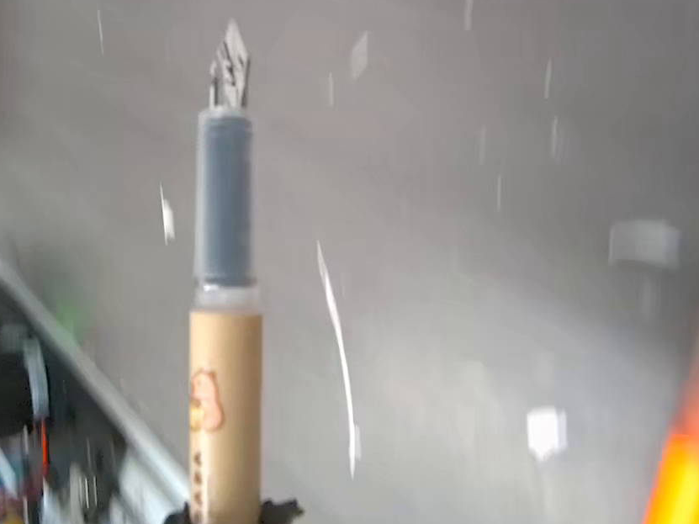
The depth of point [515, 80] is 197 millimeters.
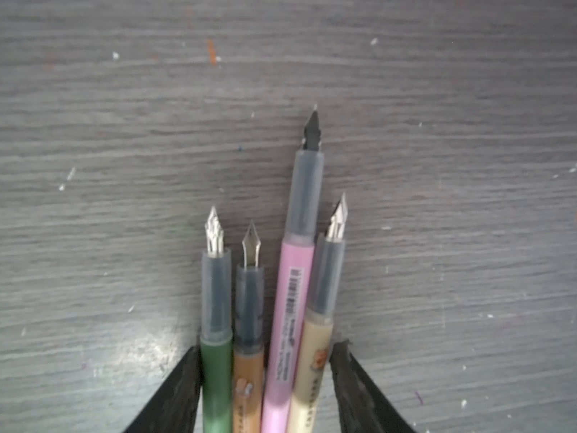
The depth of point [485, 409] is 123 millimeters.
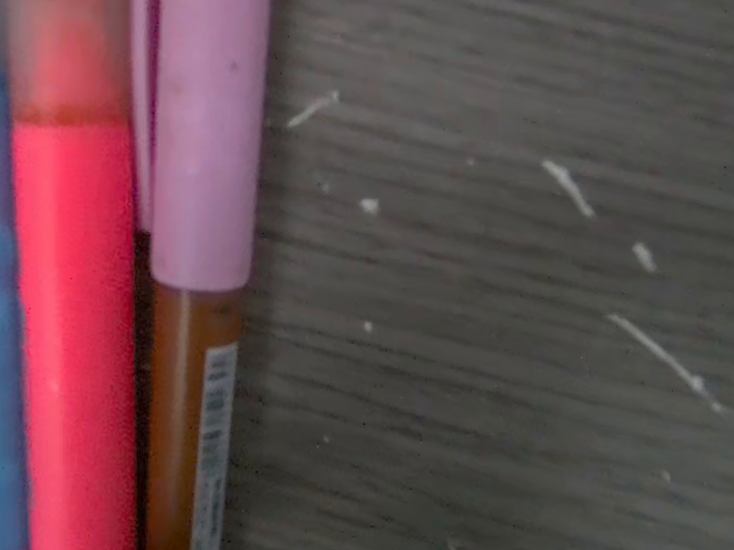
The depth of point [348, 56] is 92 millimeters.
